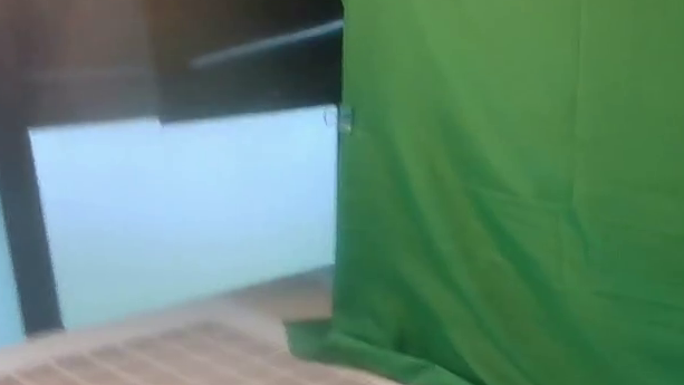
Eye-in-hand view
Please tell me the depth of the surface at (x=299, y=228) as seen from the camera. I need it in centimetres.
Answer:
148.6 cm.
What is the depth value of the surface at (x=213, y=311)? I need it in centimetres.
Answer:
117.4 cm.
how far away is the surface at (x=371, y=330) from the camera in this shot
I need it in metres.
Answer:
1.053 m.
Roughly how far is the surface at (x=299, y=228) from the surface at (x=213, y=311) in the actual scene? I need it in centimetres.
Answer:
33.4 cm.
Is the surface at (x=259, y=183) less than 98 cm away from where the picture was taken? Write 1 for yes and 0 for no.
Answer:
0
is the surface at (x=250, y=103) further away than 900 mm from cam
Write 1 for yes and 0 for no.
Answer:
1
